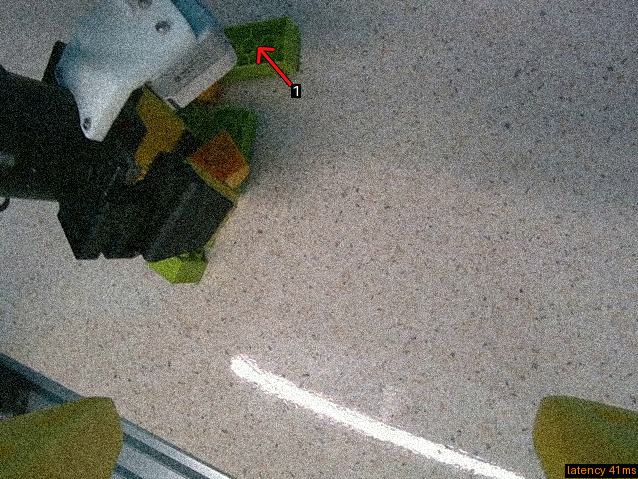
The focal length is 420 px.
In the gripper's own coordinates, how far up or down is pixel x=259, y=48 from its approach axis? 7.7 cm up.
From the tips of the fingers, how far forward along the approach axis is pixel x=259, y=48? 26.6 cm.
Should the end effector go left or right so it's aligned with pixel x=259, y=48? Left.
